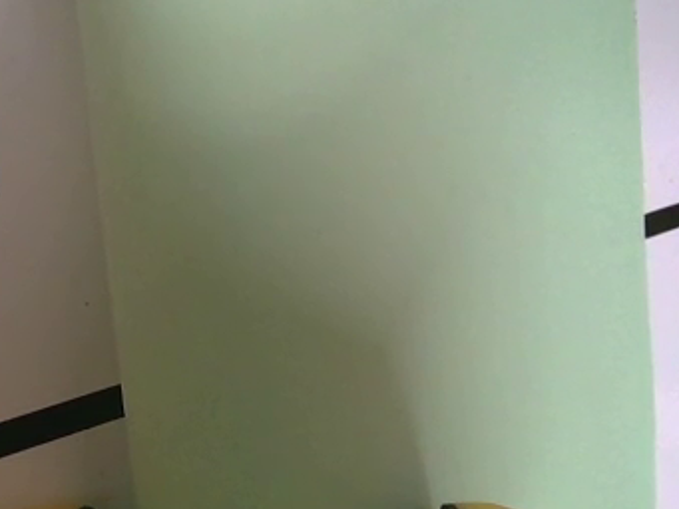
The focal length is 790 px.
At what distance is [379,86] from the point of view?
0.102m

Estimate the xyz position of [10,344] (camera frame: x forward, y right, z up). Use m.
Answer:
(0.085, -0.037, -0.010)

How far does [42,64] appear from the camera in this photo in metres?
0.084

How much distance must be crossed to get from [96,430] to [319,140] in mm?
44

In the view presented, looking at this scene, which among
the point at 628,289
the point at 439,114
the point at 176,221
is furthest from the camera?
the point at 628,289

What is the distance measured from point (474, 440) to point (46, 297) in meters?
0.062

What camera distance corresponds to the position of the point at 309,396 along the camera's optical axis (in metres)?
0.097

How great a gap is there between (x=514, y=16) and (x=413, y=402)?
2.24 inches

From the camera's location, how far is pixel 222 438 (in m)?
0.090

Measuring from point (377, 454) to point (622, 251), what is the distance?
5.5cm

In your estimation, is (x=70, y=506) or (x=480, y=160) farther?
(x=480, y=160)

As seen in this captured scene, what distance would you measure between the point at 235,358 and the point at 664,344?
0.079 m

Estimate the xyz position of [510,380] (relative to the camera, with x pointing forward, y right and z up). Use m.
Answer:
(0.118, 0.025, -0.018)

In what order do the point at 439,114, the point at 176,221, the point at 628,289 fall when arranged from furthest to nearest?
the point at 628,289 → the point at 439,114 → the point at 176,221

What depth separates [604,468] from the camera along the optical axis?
131mm

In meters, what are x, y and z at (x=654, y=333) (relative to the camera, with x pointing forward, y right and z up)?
(0.135, 0.051, -0.013)

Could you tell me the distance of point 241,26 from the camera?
90 millimetres

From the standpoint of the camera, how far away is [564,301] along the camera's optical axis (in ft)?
0.406

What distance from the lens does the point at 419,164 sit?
0.348 ft

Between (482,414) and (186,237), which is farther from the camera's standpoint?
(482,414)

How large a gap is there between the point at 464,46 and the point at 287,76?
3.0cm

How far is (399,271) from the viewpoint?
0.105m

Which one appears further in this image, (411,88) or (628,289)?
(628,289)
